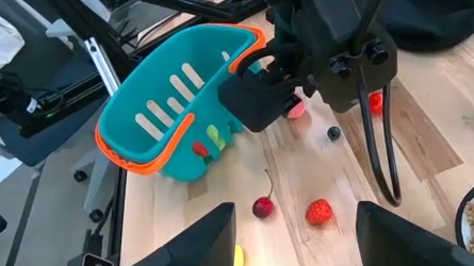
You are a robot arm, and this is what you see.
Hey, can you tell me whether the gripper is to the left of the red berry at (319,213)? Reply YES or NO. YES
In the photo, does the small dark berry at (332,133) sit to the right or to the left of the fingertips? right
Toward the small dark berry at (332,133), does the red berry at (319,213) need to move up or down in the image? up
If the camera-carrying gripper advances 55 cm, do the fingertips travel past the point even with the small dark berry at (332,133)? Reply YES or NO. YES
